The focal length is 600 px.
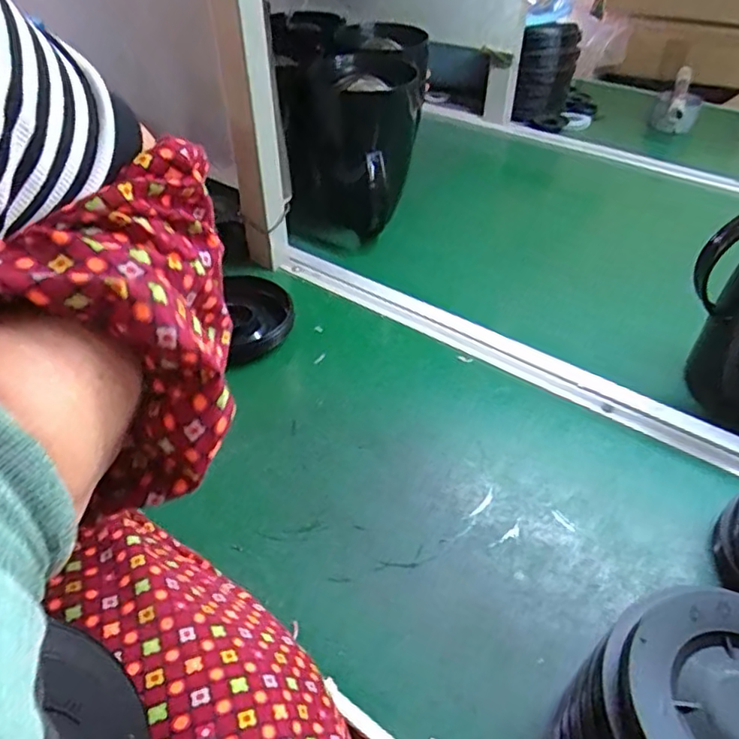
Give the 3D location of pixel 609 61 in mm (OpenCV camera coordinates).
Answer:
(667, -855, 1660)

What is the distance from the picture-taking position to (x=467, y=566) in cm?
43.4

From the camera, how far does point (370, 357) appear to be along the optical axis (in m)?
0.599

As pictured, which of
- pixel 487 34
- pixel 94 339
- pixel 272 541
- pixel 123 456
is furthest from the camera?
pixel 487 34

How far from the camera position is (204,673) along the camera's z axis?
0.866 feet

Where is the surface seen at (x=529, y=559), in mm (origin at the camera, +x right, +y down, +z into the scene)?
(117, 138, 434)

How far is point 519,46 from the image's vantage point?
974mm

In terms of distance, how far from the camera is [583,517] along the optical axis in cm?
46.9

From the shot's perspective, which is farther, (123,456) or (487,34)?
(487,34)

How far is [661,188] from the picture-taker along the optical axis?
3.126 ft

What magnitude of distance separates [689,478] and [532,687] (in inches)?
9.08

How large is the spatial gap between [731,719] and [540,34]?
1.013 metres

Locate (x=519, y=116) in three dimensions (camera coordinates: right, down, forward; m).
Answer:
(0.270, -0.457, 1.077)

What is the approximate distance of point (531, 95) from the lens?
1071 millimetres

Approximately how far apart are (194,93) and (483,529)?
0.511m

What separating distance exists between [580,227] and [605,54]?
3.872 ft

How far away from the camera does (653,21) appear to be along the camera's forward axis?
4.935 feet

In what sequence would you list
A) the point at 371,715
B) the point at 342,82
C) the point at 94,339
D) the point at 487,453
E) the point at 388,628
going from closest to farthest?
the point at 94,339 < the point at 371,715 < the point at 388,628 < the point at 487,453 < the point at 342,82

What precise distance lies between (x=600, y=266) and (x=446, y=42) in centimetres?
57.9

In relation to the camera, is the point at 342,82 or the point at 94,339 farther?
the point at 342,82

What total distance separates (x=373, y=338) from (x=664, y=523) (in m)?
0.312

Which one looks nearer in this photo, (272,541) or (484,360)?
(272,541)

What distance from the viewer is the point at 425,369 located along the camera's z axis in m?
0.587
